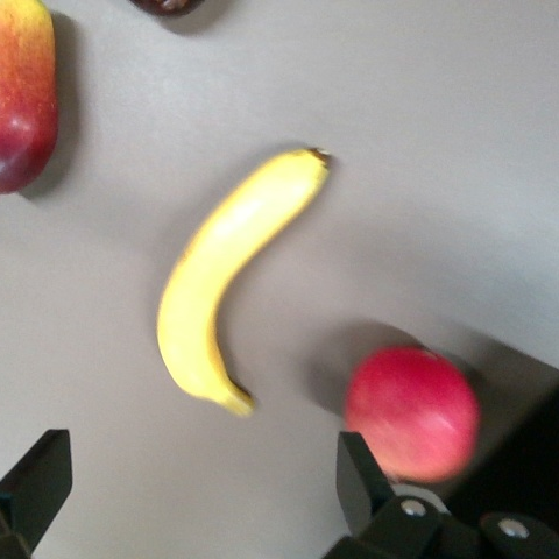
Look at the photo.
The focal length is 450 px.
(1) Straight-line distance, gripper fingertips to the apple at (412, 407), in metres? No need to be exact. Leave out the unit.
Solution: 0.14
(2) Estimate the distance between the fingertips and the banana. Answer in metres. No need to be exact. Leave out the unit.
Solution: 0.16
